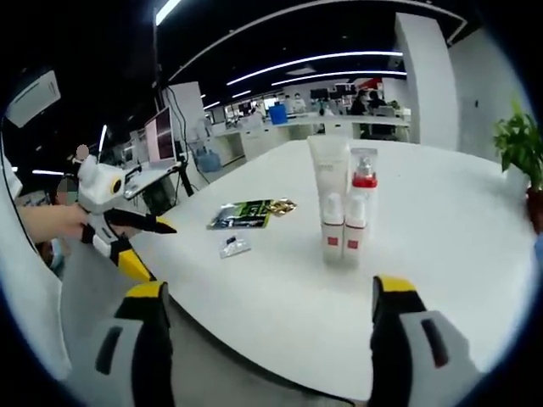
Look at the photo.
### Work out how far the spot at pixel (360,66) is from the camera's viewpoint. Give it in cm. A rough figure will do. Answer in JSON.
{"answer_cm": 364}

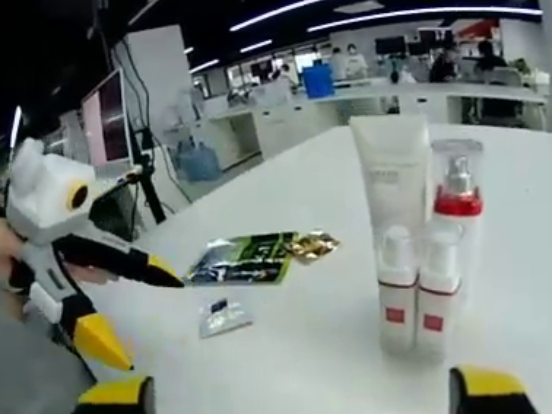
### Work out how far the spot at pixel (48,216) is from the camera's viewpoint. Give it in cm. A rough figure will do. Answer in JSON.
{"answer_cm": 19}

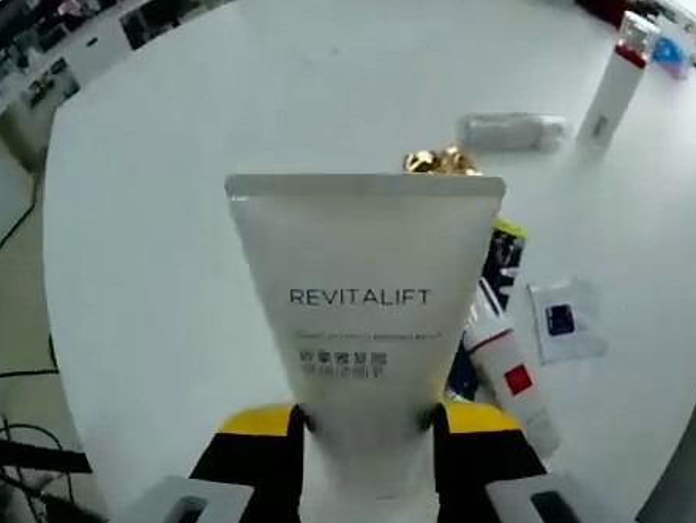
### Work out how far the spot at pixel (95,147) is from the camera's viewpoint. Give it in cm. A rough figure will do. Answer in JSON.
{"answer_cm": 39}

